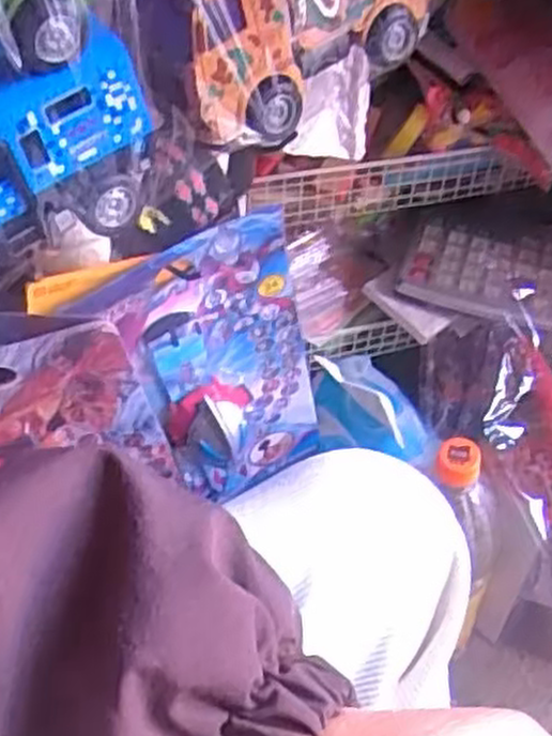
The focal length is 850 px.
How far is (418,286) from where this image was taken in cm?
67.6

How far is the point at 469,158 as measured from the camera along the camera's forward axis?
2.075 feet

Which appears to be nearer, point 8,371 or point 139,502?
point 139,502

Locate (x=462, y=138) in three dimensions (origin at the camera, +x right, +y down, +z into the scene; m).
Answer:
(0.136, -0.165, 0.619)

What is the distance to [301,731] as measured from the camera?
0.760 ft

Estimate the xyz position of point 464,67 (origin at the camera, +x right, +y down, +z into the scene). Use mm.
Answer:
(142, -224, 644)

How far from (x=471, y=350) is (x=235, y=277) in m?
0.22

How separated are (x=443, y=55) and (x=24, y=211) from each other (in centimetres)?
39.3

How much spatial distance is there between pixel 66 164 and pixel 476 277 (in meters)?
0.38

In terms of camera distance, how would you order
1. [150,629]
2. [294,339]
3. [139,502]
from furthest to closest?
[294,339] > [139,502] > [150,629]

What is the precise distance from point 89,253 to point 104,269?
0.042 feet

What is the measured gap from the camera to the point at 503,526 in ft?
2.11

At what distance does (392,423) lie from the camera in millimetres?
668

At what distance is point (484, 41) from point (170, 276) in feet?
1.10

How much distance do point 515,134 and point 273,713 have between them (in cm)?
49.7

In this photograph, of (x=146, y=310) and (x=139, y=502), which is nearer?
(x=139, y=502)

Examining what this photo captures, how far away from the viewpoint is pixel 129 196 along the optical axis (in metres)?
0.41

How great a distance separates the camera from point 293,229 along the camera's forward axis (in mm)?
654

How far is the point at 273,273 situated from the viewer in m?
0.53

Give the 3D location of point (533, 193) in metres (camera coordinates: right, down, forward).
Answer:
(0.218, -0.148, 0.716)

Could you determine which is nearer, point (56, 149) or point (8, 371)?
point (56, 149)

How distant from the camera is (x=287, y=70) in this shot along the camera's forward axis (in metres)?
0.42

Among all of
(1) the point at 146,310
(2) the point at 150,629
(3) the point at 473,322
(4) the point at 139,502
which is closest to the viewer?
(2) the point at 150,629
